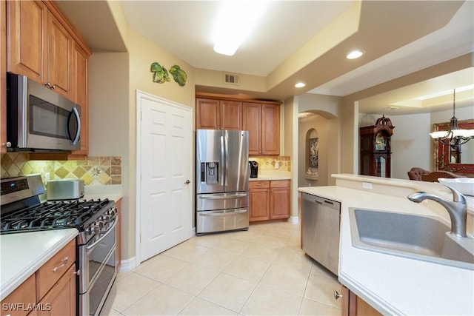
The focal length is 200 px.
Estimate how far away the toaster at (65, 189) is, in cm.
189.2
